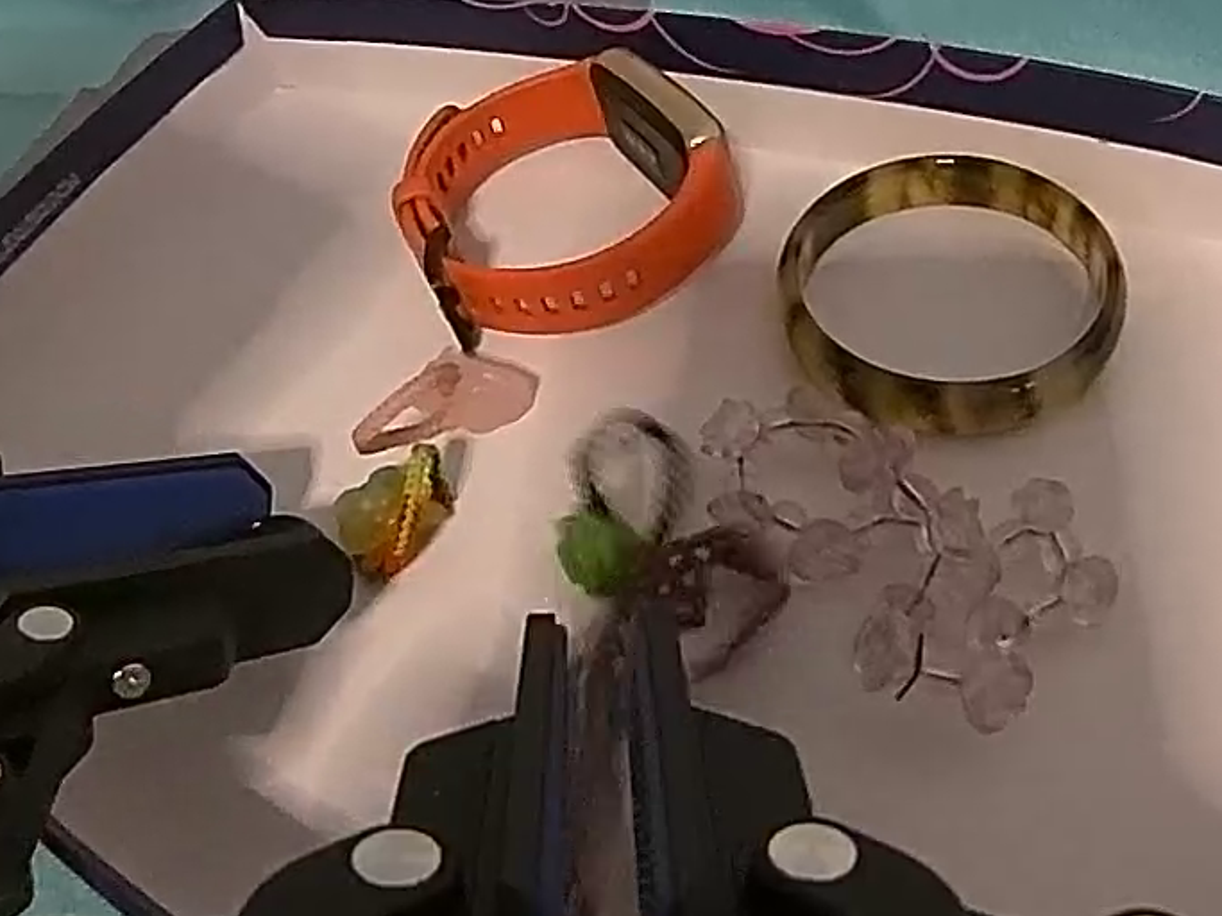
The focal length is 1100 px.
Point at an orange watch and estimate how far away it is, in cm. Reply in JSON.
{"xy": [611, 93], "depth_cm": 22.2}
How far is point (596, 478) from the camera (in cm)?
17.7
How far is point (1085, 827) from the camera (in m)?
0.123
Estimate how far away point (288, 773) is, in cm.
15.5
